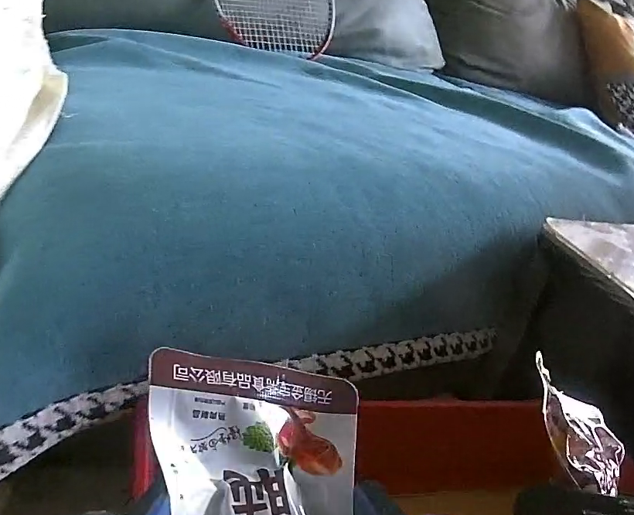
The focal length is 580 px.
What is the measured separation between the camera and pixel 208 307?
273 millimetres

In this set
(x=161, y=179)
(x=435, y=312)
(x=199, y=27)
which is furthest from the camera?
(x=199, y=27)

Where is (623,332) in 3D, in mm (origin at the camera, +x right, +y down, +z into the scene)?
(203, 42, 340)

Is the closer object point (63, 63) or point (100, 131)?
point (100, 131)

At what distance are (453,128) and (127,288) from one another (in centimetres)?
39.8

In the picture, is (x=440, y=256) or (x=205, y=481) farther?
(x=440, y=256)

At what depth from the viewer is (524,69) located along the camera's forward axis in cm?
114.9

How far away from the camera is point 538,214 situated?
1.350 feet

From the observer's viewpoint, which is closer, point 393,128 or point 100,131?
point 100,131

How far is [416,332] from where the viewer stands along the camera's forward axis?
0.358m

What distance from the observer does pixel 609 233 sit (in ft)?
1.386

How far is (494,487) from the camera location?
347mm

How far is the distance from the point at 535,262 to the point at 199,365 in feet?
1.042

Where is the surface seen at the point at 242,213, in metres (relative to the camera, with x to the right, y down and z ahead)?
(-0.037, -0.023, 0.288)

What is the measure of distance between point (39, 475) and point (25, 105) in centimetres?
22.7

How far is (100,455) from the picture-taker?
299 millimetres

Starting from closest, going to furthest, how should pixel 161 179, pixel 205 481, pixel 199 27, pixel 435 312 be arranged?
pixel 205 481 → pixel 161 179 → pixel 435 312 → pixel 199 27

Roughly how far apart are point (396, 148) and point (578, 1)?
1.155 metres

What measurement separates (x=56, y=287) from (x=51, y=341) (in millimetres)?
24

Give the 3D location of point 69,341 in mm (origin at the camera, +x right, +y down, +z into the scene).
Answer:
(-109, 35, 236)

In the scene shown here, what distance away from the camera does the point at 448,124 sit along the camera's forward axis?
0.579m

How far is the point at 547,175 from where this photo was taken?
476 millimetres

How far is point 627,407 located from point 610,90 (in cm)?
108.7
